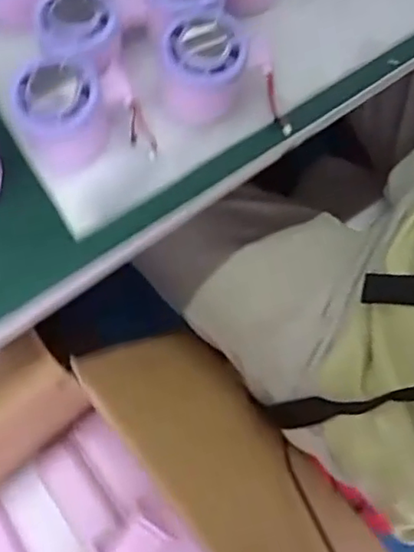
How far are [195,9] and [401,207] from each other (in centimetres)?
27.5

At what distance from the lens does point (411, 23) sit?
438 mm

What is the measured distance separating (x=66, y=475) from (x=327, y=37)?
0.452 metres

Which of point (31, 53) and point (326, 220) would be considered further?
point (326, 220)

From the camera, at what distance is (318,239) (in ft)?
1.839

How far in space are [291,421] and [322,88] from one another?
282 mm

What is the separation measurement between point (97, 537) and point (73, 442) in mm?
84

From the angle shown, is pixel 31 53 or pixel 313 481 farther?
pixel 313 481

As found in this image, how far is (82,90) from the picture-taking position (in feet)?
1.135

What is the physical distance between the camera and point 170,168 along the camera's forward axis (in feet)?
1.319

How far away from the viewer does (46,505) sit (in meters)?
0.595

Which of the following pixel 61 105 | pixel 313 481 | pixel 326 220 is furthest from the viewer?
pixel 313 481

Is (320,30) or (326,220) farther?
(326,220)

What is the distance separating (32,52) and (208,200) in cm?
17.6

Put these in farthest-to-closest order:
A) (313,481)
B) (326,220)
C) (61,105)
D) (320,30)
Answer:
(313,481) > (326,220) > (320,30) > (61,105)

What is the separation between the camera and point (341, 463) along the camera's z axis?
0.532m

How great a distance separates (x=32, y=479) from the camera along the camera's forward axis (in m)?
0.603

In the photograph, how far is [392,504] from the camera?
501mm

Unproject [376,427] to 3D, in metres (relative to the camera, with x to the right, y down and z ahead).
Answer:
(0.121, 0.106, 0.483)

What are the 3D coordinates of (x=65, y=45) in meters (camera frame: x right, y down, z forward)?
(-0.088, -0.143, 0.355)

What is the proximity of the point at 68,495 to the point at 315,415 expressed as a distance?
0.243 m

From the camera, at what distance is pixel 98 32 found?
1.178ft

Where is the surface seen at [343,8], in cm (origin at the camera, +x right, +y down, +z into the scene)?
(10.1, -19.9, 43.6)
